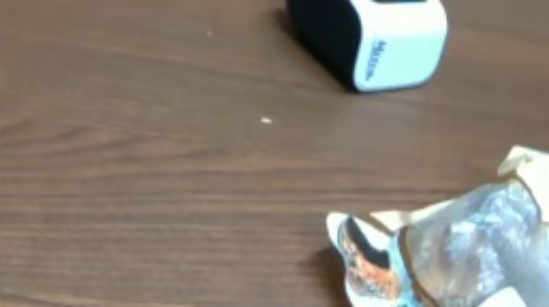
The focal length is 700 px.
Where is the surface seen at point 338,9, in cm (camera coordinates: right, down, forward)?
(4.6, -10.5, 50.1)

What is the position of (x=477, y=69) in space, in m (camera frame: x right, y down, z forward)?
(0.173, -0.074, 0.611)

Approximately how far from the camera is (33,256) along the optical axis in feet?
1.018

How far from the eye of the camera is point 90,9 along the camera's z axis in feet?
1.639

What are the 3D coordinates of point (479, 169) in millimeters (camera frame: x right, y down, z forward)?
(135, 9, 481)

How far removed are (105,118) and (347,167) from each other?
15.0cm

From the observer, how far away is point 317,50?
0.552 meters

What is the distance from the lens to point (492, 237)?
0.359 meters

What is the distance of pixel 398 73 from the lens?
52.6 cm

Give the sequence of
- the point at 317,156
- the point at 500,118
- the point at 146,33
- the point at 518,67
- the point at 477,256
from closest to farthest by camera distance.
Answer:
the point at 477,256 < the point at 317,156 < the point at 146,33 < the point at 500,118 < the point at 518,67

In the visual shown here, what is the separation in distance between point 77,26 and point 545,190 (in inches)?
12.37

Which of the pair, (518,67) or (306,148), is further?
(518,67)

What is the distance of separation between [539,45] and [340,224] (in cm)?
43.1

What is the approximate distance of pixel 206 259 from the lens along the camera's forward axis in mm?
343

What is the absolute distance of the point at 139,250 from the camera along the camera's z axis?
13.15 inches

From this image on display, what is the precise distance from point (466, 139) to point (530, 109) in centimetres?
10.0

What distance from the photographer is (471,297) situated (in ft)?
1.091

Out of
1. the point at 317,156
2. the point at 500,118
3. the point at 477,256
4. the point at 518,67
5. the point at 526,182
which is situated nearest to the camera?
the point at 477,256

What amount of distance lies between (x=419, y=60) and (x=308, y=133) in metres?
0.130

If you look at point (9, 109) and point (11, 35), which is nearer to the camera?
point (9, 109)

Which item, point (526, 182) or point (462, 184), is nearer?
point (526, 182)

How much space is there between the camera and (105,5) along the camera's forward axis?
1.680ft

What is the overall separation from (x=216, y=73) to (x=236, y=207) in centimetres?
13.4
